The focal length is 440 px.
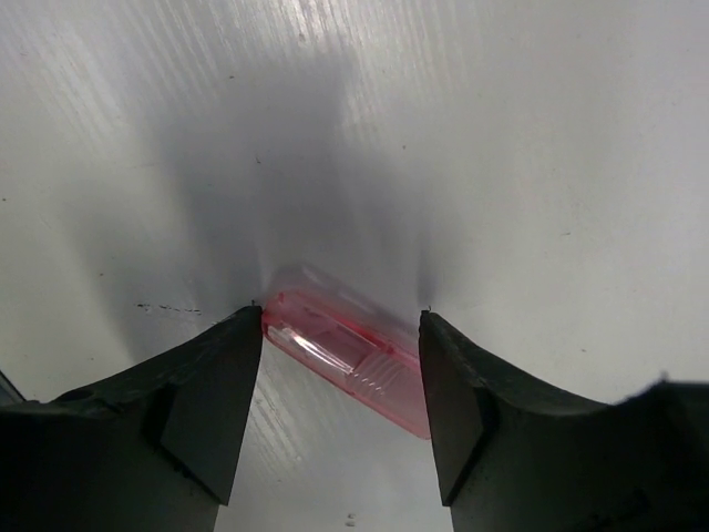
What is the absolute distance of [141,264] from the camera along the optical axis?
13.7 cm

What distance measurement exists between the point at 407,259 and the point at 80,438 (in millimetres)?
112

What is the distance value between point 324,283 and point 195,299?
43 millimetres

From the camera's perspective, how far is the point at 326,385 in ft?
0.539

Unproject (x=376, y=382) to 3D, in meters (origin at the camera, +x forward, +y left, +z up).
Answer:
(0.154, -0.008, -0.040)

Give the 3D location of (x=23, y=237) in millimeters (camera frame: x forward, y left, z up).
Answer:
(130, 100, 10)

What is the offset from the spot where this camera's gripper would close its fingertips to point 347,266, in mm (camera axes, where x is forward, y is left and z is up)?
(-2, -4, 18)

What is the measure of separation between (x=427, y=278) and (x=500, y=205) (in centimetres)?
3.5

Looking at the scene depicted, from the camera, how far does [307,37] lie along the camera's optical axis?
12.0 cm

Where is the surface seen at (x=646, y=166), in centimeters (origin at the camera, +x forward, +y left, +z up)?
(14.8, -10.1, 3.6)

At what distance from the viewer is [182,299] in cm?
14.4

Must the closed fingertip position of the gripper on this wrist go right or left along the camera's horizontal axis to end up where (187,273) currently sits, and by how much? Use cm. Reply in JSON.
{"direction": "left", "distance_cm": 4.8}

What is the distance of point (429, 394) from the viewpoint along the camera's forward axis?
0.120m

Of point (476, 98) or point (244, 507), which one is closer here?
point (476, 98)

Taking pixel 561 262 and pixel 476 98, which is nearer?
pixel 476 98

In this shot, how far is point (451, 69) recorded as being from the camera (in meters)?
0.128

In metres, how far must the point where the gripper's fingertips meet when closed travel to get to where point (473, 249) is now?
0.053

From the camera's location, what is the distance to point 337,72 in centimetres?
12.4

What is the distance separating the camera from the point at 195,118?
124 mm

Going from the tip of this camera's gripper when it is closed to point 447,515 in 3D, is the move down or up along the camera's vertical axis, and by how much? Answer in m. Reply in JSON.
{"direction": "down", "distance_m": 0.039}

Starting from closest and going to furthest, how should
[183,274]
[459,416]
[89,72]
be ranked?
[459,416], [89,72], [183,274]

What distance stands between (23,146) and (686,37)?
0.655ft

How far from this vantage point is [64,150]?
0.401 ft

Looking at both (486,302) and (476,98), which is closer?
(476,98)

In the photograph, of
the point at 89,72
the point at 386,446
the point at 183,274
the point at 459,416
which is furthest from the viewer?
the point at 386,446

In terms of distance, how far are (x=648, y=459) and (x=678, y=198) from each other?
157mm

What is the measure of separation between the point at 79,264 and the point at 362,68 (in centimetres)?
10.5
